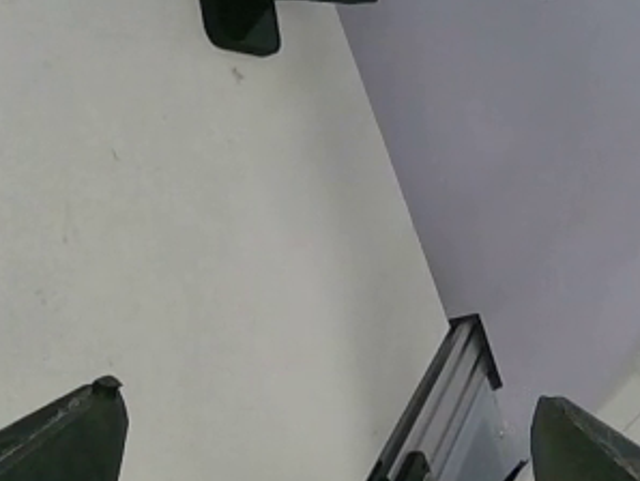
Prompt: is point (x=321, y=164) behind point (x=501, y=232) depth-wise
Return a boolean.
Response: False

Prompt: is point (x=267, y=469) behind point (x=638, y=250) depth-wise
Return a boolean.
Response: False

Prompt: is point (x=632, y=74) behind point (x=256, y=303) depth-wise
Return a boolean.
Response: True

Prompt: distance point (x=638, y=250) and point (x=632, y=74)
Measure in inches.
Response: About 6.8 inches.

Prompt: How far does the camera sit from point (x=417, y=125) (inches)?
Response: About 32.2 inches.

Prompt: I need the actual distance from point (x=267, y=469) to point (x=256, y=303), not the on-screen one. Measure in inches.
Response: About 4.3 inches.

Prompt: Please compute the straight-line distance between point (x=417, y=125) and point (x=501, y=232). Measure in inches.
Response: About 5.4 inches.

